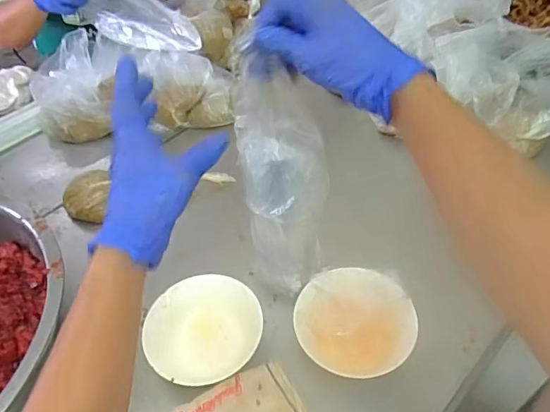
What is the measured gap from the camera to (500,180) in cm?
30.2

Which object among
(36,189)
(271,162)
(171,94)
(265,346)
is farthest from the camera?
(171,94)

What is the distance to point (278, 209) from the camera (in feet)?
1.711

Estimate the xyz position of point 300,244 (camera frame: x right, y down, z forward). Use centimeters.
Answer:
(3.0, 4.6, 56.2)

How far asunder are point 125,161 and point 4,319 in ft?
1.097

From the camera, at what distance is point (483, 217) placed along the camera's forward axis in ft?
1.026

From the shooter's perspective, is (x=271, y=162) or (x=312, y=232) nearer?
(x=271, y=162)

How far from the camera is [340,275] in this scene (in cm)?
58.4

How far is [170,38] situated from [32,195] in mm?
399

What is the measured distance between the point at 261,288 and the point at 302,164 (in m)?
0.218

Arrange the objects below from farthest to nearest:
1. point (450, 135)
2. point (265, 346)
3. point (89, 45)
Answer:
1. point (89, 45)
2. point (265, 346)
3. point (450, 135)

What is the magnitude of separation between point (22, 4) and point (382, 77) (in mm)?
869

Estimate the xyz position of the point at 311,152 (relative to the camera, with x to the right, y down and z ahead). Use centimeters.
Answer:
(3.8, -5.6, 49.0)

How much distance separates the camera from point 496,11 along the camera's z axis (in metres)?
0.764

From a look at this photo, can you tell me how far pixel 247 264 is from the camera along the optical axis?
2.201 feet

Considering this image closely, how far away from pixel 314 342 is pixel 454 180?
0.314 m

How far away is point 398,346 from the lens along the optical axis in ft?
1.779

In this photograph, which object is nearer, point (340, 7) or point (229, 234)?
point (340, 7)

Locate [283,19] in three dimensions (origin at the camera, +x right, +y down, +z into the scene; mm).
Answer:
(7, -154, 384)

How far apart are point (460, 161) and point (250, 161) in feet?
0.791

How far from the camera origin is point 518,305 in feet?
1.002

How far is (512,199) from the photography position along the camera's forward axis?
296mm

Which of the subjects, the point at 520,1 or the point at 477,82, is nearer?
the point at 477,82
